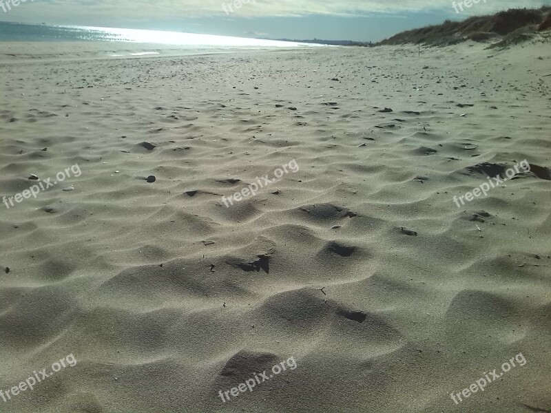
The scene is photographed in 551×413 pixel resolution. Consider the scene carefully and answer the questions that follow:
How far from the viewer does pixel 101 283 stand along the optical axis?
1.97 meters

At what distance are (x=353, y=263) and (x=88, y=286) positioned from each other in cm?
136

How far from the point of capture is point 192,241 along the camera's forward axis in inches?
90.7

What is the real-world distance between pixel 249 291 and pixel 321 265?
0.41 metres

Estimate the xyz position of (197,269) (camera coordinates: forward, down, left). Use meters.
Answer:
(2.04, 0.33, 0.41)

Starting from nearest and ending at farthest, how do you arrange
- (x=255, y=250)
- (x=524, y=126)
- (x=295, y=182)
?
1. (x=255, y=250)
2. (x=295, y=182)
3. (x=524, y=126)

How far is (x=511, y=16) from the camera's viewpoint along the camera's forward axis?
17297 mm

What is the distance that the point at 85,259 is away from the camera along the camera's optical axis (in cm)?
218

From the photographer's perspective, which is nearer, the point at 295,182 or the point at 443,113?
the point at 295,182

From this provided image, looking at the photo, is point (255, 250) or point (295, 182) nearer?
point (255, 250)

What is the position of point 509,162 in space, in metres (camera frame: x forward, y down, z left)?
(3.19, -0.36, -1.92)

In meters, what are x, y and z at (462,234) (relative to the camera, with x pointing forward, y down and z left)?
(2.28, 0.16, -1.10)

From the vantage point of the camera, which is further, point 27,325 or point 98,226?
point 98,226

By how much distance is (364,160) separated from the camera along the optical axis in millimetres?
3373

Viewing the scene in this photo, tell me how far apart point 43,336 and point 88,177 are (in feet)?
6.18

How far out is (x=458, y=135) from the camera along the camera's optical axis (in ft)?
13.1

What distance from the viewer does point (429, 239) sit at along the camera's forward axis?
224 cm

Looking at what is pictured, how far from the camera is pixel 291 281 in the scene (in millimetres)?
1938

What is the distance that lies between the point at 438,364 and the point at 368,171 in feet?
6.14

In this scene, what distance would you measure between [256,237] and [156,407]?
1.08 metres

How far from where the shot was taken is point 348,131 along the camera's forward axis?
14.1ft

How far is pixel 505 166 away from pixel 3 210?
12.7 feet

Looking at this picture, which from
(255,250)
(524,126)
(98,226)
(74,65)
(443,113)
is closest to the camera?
(255,250)
